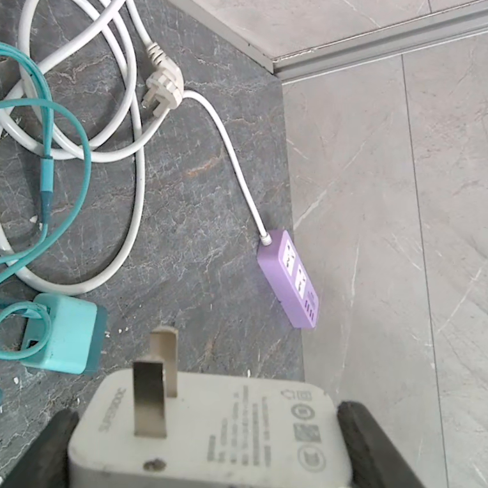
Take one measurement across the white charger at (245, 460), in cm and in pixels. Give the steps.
Real size ≈ 4.8 cm
Edge pixels: (69, 460), (349, 460)
Size in pixels = 349 - 69 = 280 px
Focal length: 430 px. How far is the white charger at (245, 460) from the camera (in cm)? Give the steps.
Depth = focal length · real size / size in pixels = 430 · 4.8 / 280 = 7.4 cm
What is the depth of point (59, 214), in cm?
29.8
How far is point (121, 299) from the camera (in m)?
0.340
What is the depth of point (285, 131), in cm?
69.2
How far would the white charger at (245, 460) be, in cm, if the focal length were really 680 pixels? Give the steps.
Depth = focal length · real size / size in pixels = 680 · 4.8 / 280 = 11.7 cm
